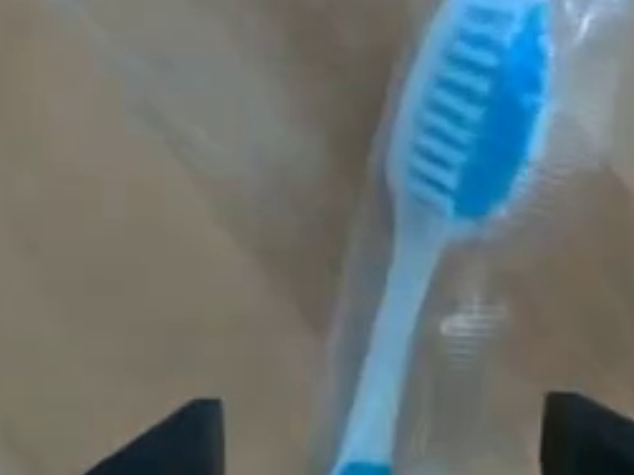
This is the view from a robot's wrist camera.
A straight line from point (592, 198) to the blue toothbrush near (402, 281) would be 27 millimetres long.
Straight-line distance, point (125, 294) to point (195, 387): 16 millimetres.
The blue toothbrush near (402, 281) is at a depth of 111 millimetres.
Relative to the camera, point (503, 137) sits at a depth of 103 millimetres.
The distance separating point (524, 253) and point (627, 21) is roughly 32 millimetres.
